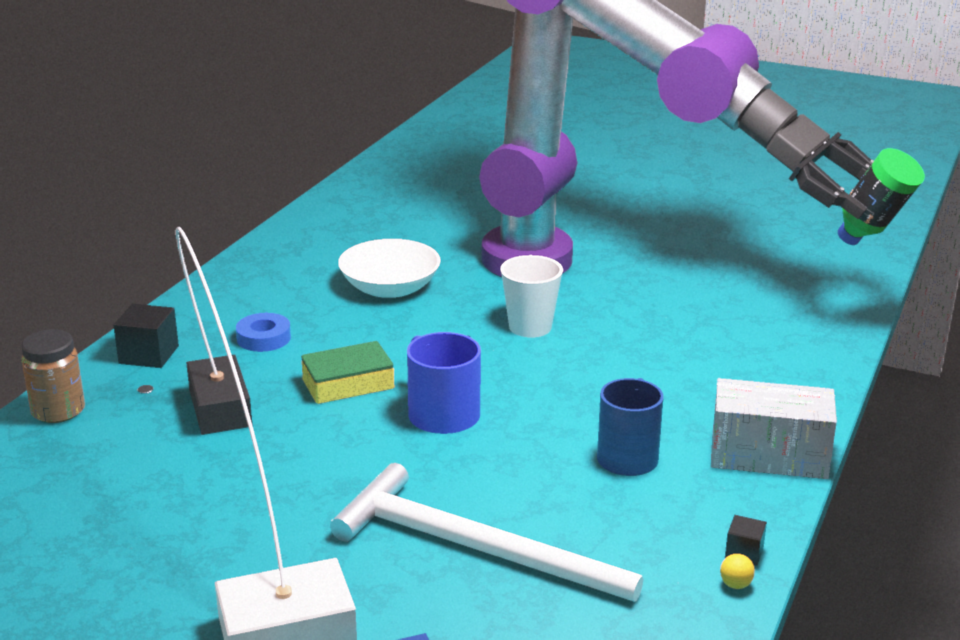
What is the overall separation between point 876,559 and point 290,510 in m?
1.360

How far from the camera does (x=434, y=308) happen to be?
182.4 centimetres

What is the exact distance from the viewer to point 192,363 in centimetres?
161.4

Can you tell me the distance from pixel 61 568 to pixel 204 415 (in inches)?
10.14

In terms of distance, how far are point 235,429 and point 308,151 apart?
8.689ft

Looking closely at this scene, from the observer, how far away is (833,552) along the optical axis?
245.2cm

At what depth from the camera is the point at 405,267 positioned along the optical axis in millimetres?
1908

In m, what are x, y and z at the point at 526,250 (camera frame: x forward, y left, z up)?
(1.897, -0.064, 0.095)

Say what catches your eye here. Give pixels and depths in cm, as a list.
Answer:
- box [773,428]: 146.6 cm
- sponge [347,372]: 161.0 cm

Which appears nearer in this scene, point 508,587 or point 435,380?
point 508,587

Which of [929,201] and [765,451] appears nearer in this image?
[765,451]

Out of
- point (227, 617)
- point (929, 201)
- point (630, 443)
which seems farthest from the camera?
point (929, 201)

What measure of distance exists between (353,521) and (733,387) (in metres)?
0.440

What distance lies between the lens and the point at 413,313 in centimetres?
181.2

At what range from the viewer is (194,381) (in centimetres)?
157.8

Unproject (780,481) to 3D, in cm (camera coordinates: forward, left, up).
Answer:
(148.0, -32.1, -17.2)

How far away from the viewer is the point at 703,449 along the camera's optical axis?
153.4 cm

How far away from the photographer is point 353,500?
1.406 m
